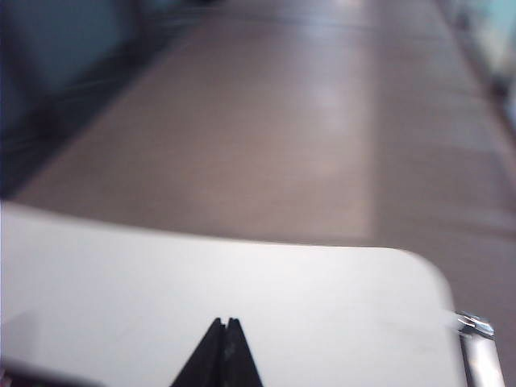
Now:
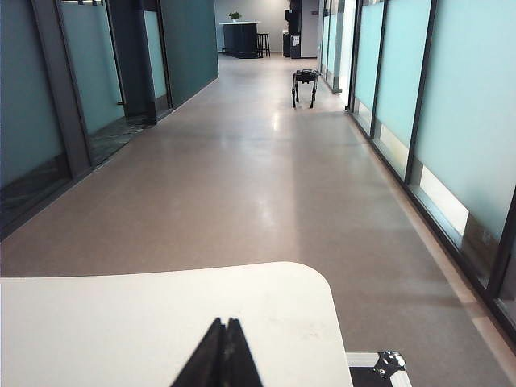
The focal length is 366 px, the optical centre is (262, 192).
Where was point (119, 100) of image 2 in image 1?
out of view
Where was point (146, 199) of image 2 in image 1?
[212, 95]
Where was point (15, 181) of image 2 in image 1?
[89, 70]
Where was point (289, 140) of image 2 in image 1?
[369, 30]
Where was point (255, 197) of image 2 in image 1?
[326, 101]
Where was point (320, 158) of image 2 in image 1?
[402, 55]
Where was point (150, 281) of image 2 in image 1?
[252, 258]
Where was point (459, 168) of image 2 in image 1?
out of view
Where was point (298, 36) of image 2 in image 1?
out of view
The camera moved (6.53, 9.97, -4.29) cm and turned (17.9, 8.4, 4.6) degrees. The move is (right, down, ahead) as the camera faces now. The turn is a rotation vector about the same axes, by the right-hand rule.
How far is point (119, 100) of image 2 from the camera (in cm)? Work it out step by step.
In image 1: out of view, so can't triangulate
Depth ≈ 285.8 cm
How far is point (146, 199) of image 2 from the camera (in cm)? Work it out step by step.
In image 1: (212, 95)
Lens distortion: small
Corrected for the turn = (212, 95) rotated by (-17.9, -8.4, -4.6) degrees = (155, 217)
Shift in y = 217 − 199 = 18 px
Pixels from centre = 217 − 192 = 25 px
Depth = (focal length × move down − pixels from centre × move ahead) / shift = (366 × 9.97 − 25 × (-4.29)) / 18 = (3649.02 − (-107.25)) / 18 = 3756.27 / 18 = 208.7 cm
